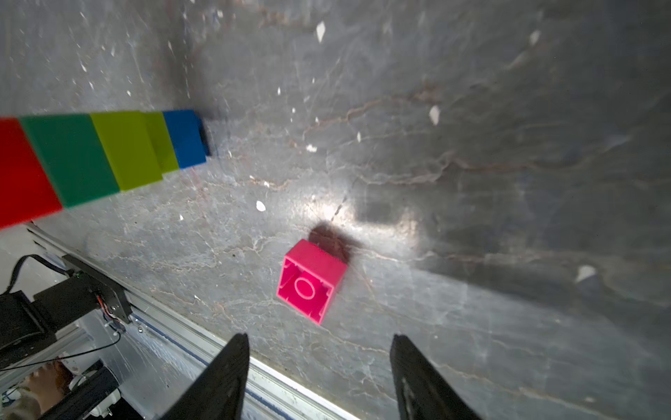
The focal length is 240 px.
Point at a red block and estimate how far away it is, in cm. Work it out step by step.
Pixel: (313, 272)
Edges: (294, 307), (322, 250)
Apparent size = sqrt((322 - 294)**2 + (307 - 250)**2) = 64 px
Actual size ~ 3.6 cm
Depth = focal length * actual size / apparent size = 240 * 3.6 / 64 = 13.5 cm
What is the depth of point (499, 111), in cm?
8.5
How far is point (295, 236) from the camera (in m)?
0.154
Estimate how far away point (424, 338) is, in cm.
13.6
